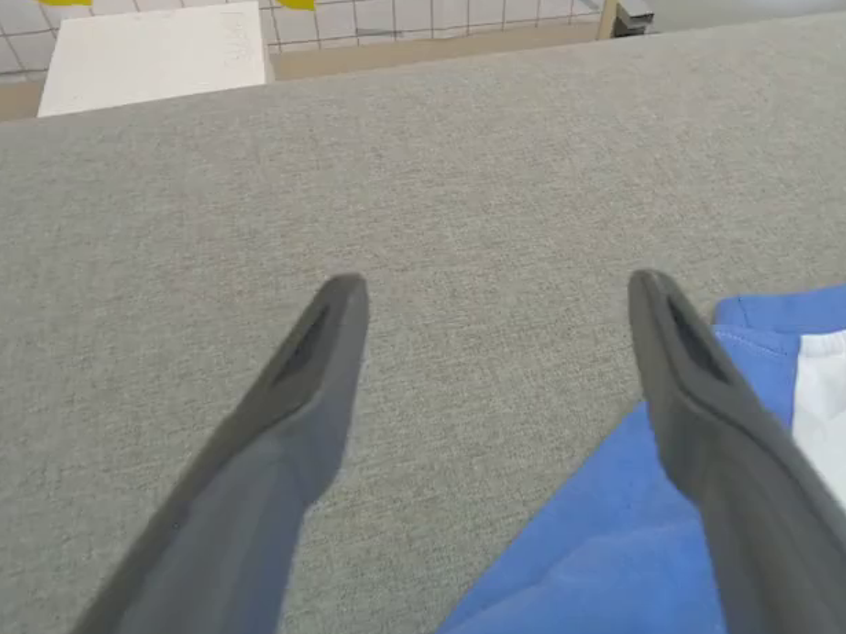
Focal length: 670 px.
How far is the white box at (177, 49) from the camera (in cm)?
69.2
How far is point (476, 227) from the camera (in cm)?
27.9
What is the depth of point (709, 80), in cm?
36.1
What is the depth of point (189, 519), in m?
0.065
